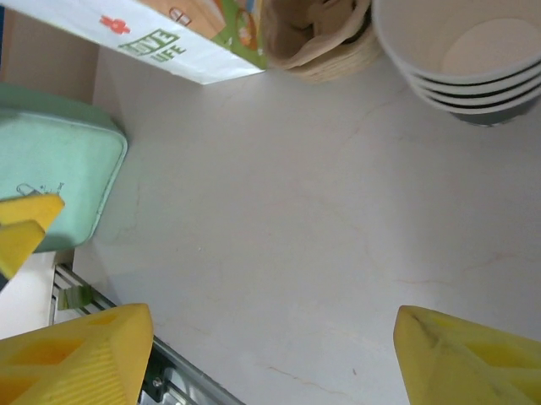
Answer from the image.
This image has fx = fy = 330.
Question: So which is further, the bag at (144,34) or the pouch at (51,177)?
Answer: The pouch.

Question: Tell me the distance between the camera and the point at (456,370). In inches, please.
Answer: 2.6in.

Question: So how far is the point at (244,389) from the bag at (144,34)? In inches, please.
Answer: 16.3in.

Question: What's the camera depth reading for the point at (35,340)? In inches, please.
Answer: 2.8in.

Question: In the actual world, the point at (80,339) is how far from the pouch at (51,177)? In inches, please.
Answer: 20.4in.

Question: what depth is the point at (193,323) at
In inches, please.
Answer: 18.4in.

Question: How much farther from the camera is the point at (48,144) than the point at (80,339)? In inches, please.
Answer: 15.6in.

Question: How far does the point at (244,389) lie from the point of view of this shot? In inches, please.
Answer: 16.2in.

